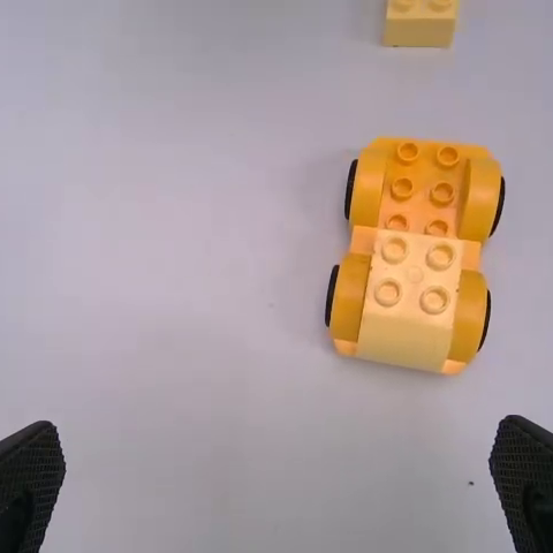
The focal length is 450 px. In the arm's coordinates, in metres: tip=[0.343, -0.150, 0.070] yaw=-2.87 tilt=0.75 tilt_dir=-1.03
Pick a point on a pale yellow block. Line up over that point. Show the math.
Pale yellow block: pixel (416, 267)
Where the gripper would land: (335, 422)
Gap right in the image ≈ 0.035 m
Gap up in the image ≈ 0.055 m
Image right, in the arm's axes = (cos(yaw), sin(yaw)) = (cos(-2.87), sin(-2.87)) = (-0.963, -0.268)
Image up, in the arm's axes = (-sin(yaw), cos(yaw)) = (0.268, -0.963)
Move = gap right * image right + gap up * image up = 0.035 * (-0.963, -0.268) + 0.055 * (0.268, -0.963) = (-0.019, -0.062) m
Goal = tip + move = (0.343, -0.150) + (-0.019, -0.062) = (0.324, -0.212) m
Length of the move = sqrt((-0.019)^2 + (-0.062)^2) = 0.065 m
Lined up before the move (within 0.02 m)? 0.065 >= 0.02, so no
